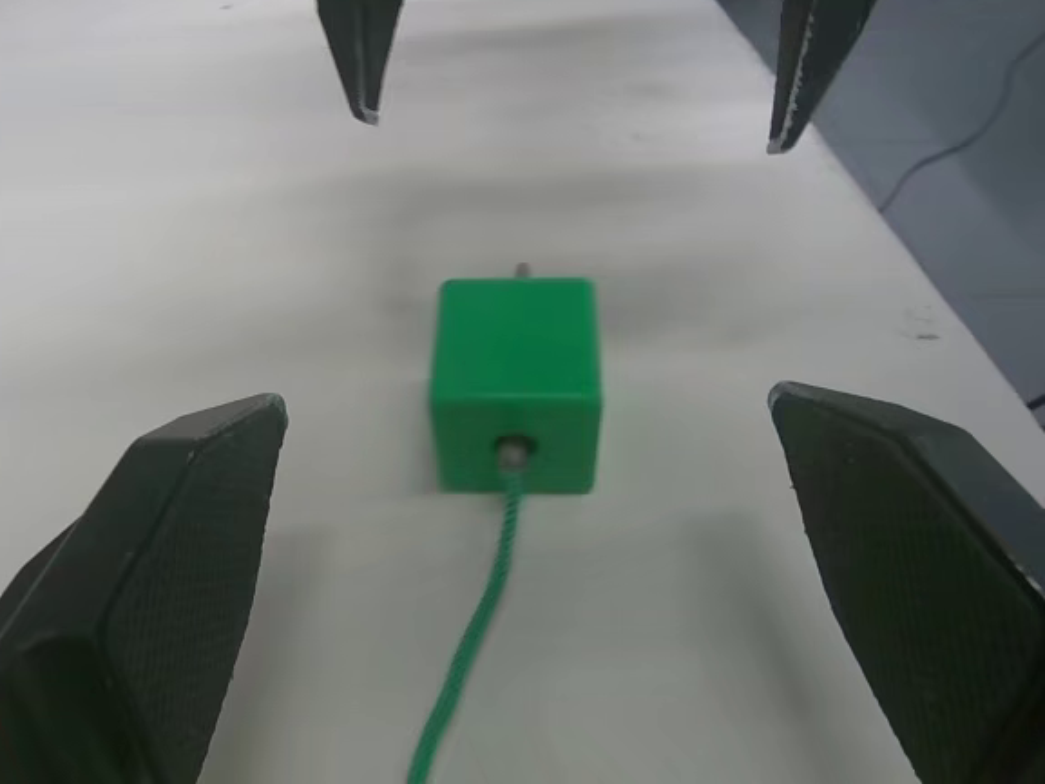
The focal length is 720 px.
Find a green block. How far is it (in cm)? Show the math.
Pixel: (515, 350)
Opposite edges: (431, 385), (600, 385)
Span in the image = 600 − 431 = 169 px
True span ≈ 2.7 cm
Distance = focal length × true span ÷ span in the image = 720 × 2.7 ÷ 169 = 11.5 cm
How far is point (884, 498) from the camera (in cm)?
7.3
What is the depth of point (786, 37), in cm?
11.2
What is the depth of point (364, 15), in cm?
12.6
